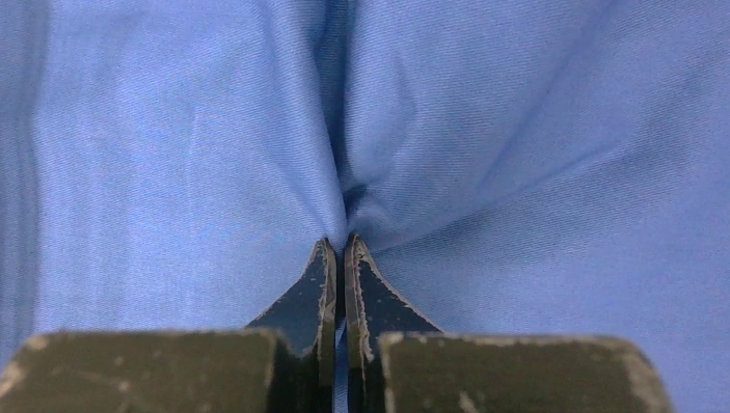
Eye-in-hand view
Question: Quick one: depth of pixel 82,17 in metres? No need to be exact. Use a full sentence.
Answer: Pixel 82,17 lies at roughly 0.14 m from the camera.

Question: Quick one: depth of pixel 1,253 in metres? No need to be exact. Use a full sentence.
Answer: Pixel 1,253 lies at roughly 0.16 m from the camera.

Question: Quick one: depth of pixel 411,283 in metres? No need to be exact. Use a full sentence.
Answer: Pixel 411,283 lies at roughly 0.16 m from the camera.

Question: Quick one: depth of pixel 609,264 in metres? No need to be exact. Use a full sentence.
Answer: Pixel 609,264 lies at roughly 0.16 m from the camera.

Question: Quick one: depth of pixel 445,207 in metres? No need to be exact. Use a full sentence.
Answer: Pixel 445,207 lies at roughly 0.15 m from the camera.

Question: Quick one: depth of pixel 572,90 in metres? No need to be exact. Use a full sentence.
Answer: Pixel 572,90 lies at roughly 0.14 m from the camera.

